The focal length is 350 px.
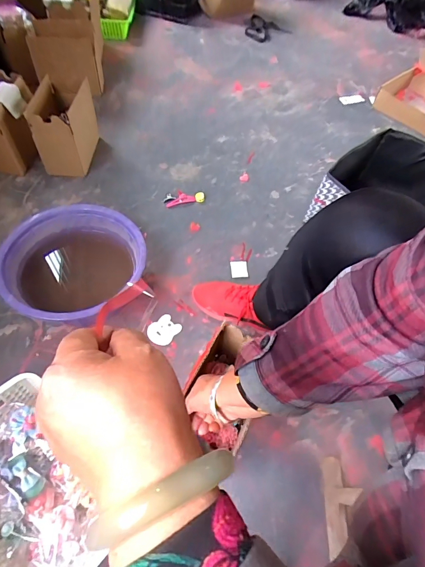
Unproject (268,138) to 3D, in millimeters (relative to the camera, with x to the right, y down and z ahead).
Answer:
(195, -505, 1211)

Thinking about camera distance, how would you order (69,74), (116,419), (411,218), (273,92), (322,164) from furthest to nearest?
(273,92), (69,74), (322,164), (411,218), (116,419)

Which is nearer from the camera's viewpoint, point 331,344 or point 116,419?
point 116,419

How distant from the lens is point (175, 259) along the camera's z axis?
0.87 meters

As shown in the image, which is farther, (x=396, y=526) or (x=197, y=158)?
(x=197, y=158)

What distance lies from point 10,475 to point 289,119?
1.30 m

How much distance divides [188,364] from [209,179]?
0.59 metres

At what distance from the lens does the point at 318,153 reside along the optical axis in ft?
3.77

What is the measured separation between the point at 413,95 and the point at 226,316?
1.26 meters

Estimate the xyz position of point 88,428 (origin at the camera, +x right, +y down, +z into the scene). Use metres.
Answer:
(-0.058, 0.068, 0.162)

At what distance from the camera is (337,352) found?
325mm

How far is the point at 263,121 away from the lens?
1244 mm

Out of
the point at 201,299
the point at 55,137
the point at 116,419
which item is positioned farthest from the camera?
the point at 55,137

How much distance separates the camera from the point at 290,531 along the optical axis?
57.6cm

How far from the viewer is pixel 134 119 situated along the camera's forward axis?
121.2cm

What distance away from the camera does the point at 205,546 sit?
137mm

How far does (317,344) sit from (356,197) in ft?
0.56

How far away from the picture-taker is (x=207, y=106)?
4.181 feet

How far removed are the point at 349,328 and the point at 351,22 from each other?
2.02 meters

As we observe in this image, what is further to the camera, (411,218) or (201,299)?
(201,299)

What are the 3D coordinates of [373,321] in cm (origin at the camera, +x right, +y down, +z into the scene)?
(13.7, 3.3, 29.5)

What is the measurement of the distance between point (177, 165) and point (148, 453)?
3.375 feet

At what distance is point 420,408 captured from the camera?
29.9cm
